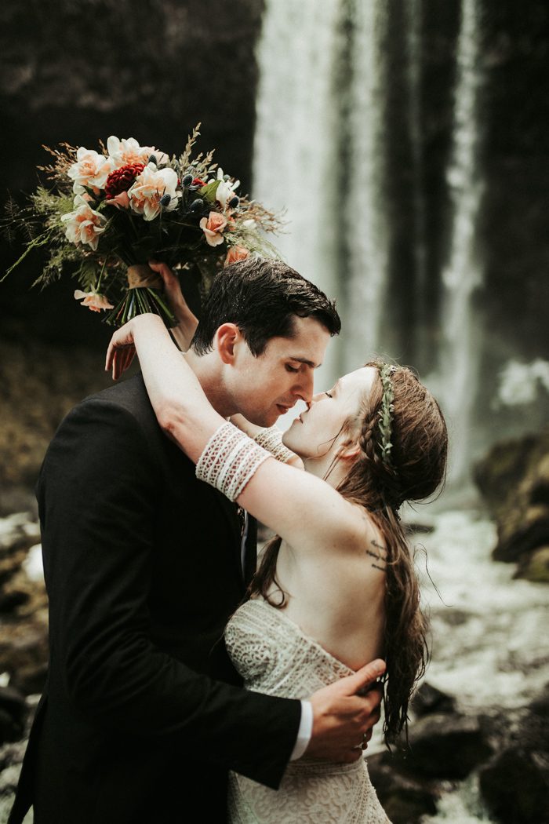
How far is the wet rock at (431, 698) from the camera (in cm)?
430.1
